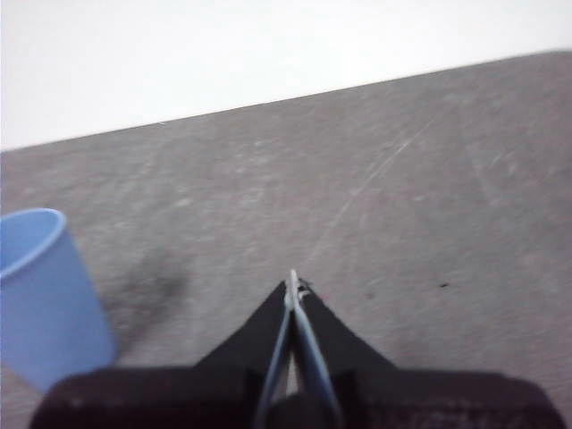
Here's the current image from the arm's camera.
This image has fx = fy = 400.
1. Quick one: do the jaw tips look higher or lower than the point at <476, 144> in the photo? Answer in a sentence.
The jaw tips are lower in the photo.
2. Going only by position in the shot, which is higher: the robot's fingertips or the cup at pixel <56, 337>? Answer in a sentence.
In the shot, the robot's fingertips appear higher than the cup at pixel <56, 337>.
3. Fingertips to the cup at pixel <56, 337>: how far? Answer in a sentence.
Distance from the claw tips to the cup at pixel <56, 337> is estimated at 19 cm.
